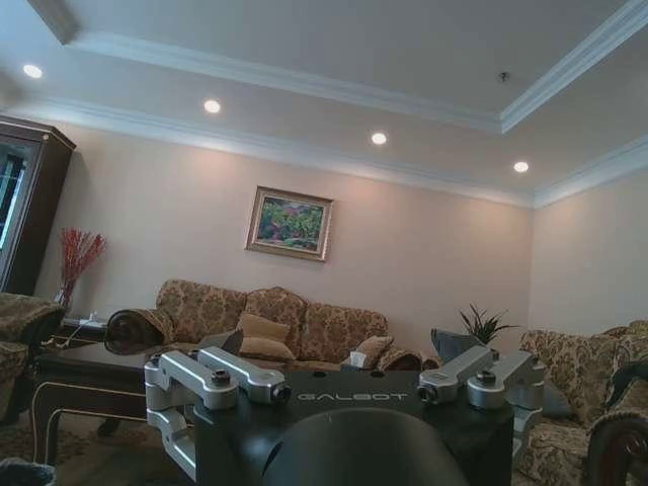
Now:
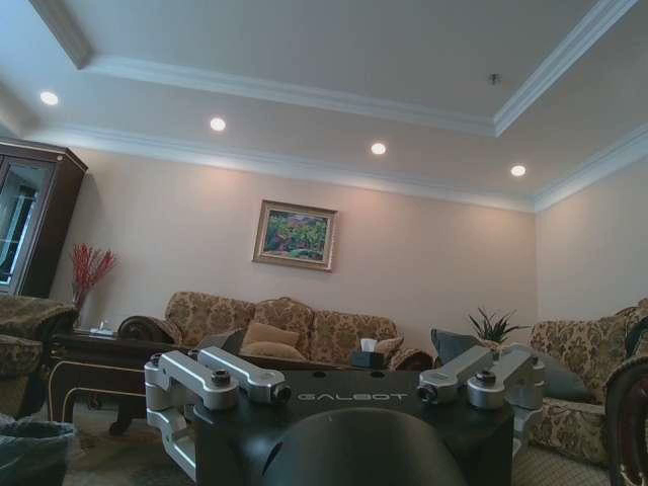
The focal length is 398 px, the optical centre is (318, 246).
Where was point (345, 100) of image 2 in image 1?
[347, 90]
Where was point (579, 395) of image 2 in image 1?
[563, 413]
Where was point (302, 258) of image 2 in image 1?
[295, 248]
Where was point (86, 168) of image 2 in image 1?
[74, 146]
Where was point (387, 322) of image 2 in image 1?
[378, 317]
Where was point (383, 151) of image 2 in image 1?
[384, 141]
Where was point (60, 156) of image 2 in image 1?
[46, 135]
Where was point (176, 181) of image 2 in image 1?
[169, 163]
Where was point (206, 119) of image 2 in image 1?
[200, 101]
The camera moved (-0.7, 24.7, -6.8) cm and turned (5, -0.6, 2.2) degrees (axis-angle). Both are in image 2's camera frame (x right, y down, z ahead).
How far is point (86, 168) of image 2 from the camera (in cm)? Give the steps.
In image 1: (74, 146)
Lens distortion: small
With the camera's turn undone = (74, 146) rotated by (-5, 0.6, -2.2) degrees = (81, 192)
Disparity in y = 192 - 168 = 24 px
Pixels from centre = 192 - 246 = -54 px
Depth = (focal length · move down - pixels from centre · move ahead) / disparity = (398 · 24.7 - (-54) · (-6.8)) / 24 = (9830.6 - 367.2) / 24 = 9463.4 / 24 = 394.3 cm
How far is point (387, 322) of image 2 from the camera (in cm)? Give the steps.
In image 1: (378, 317)
Lens distortion: small
With the camera's turn undone = (378, 317) rotated by (-5, 0.6, -2.2) degrees = (387, 351)
Disparity in y = 351 - 322 = 29 px
Pixels from centre = 351 - 246 = 105 px
Depth = (focal length · move down - pixels from centre · move ahead) / disparity = (398 · 24.7 - 105 · (-6.8)) / 29 = (9830.6 - (-714)) / 29 = 10544.6 / 29 = 363.6 cm
